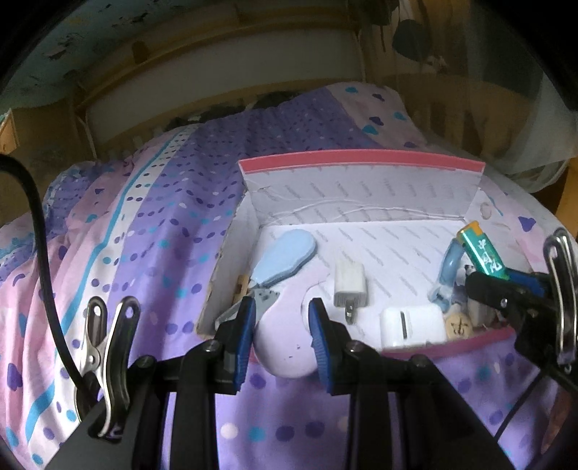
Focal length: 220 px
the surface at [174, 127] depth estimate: 1052 millimeters
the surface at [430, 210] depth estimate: 224 millimeters
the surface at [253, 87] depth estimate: 1009 millimeters
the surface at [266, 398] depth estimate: 134 millimeters
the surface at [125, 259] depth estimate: 238 millimeters
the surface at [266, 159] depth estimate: 206 millimeters
